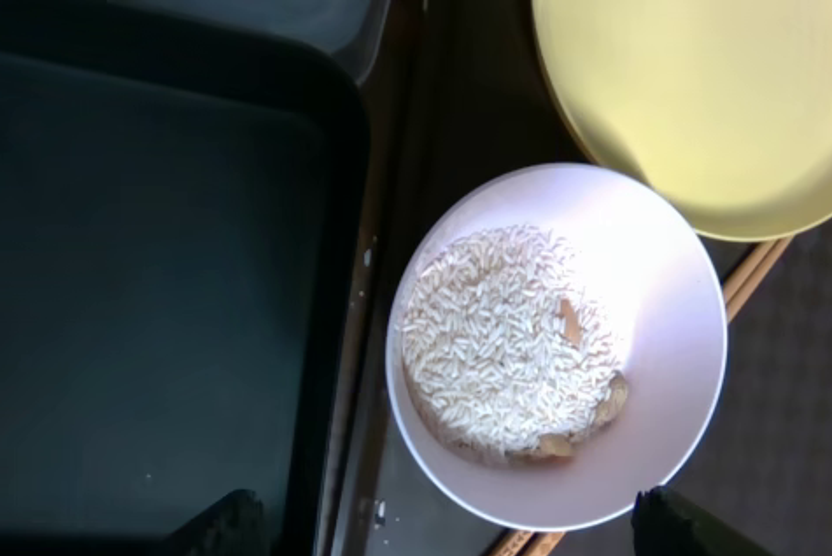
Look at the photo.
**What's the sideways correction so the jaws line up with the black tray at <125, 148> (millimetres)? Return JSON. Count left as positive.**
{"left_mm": 109}

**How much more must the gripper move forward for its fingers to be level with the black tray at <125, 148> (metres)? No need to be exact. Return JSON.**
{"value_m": 0.13}

